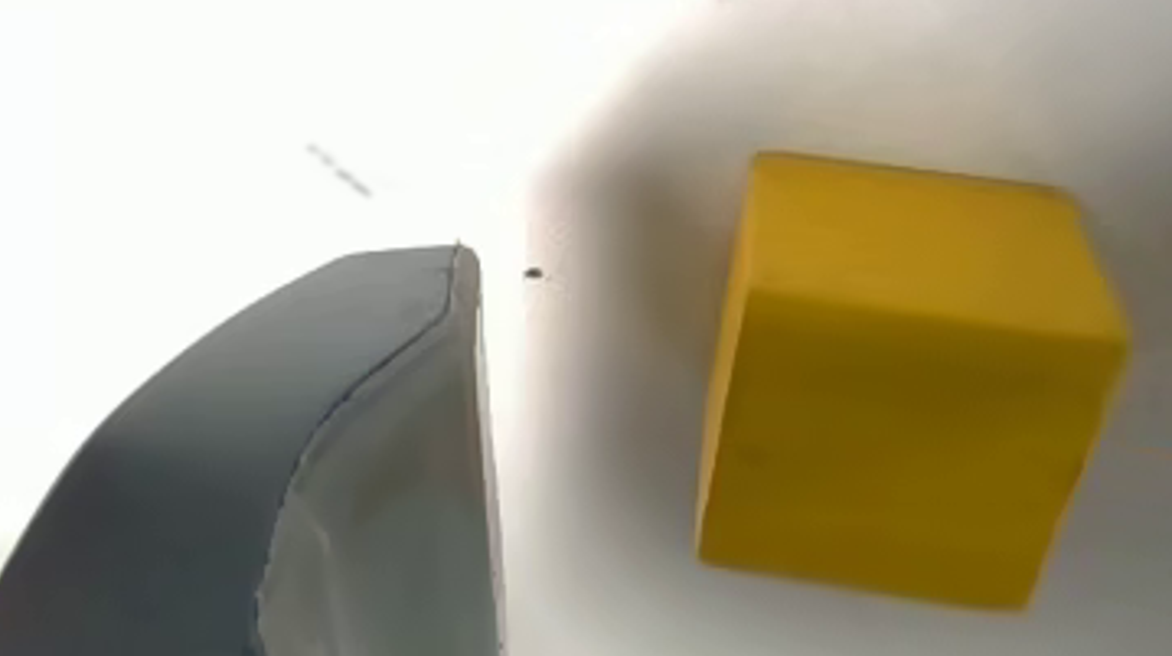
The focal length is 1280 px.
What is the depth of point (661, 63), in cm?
16.7
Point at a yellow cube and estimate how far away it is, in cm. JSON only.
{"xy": [918, 357], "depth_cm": 13.7}
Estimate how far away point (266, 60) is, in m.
0.178
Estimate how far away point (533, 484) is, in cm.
21.0
